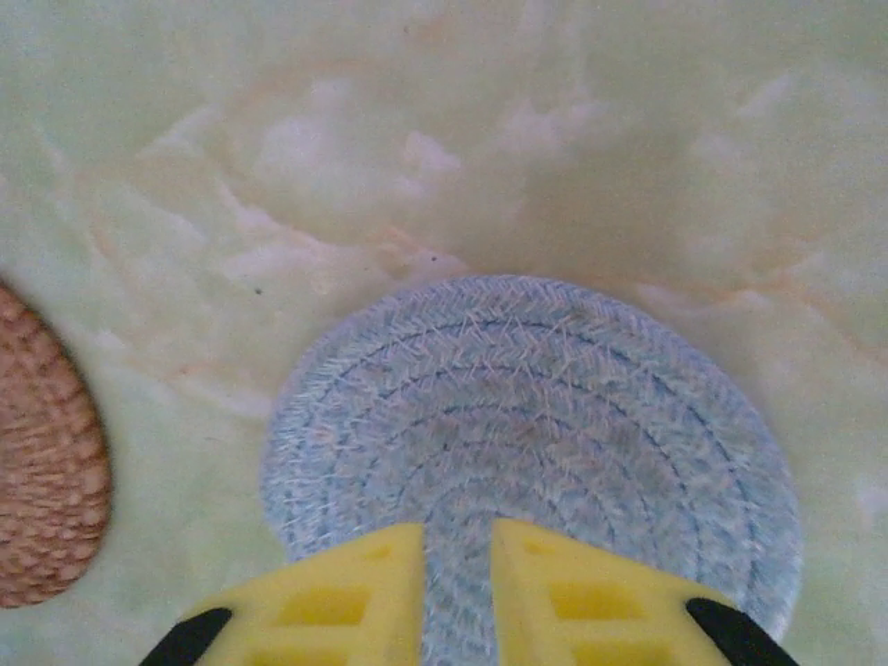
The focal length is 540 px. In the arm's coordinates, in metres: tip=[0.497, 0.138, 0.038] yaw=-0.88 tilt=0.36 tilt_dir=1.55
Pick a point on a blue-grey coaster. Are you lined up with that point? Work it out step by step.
Blue-grey coaster: pixel (526, 415)
Where the gripper would land: (481, 496)
Error right in the picture ~ 0.009 m
Error up in the picture ~ 0.019 m
Picture right, in the arm's axes = (cos(yaw), sin(yaw)) = (cos(-0.88), sin(-0.88)) = (0.637, -0.771)
Picture up, in the arm's axes = (-sin(yaw), cos(yaw)) = (0.771, 0.637)
Move = error right * picture right + error up * picture up = 0.009 * (0.637, -0.771) + 0.019 * (0.771, 0.637) = (0.020, 0.005) m
Target = tip + move = (0.497, 0.138) + (0.020, 0.005) = (0.517, 0.143) m
Length of the move = sqrt(0.020**2 + 0.005**2) = 0.021 m
Lined up (within 0.02 m)? 0.021 >= 0.02, so no
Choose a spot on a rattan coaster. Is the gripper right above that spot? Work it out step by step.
Rattan coaster: pixel (42, 471)
Where the gripper would land: (481, 496)
Error right in the picture ~ -0.117 m
Error up in the picture ~ -0.005 m (measured in the arm's xy plane; from this camera angle, the point appears above the landing spot)
Picture right, in the arm's axes = (cos(yaw), sin(yaw)) = (cos(-0.88), sin(-0.88)) = (0.637, -0.771)
Picture up, in the arm's axes = (-sin(yaw), cos(yaw)) = (0.771, 0.637)
Move = error right * picture right + error up * picture up = -0.117 * (0.637, -0.771) + (-0.005) * (0.771, 0.637) = (-0.078, 0.087) m
Target = tip + move = (0.497, 0.138) + (-0.078, 0.087) = (0.419, 0.225) m
Length of the move = sqrt((-0.078)**2 + 0.087**2) = 0.117 m
Lined up (within 0.02 m)? 0.117 >= 0.02, so no
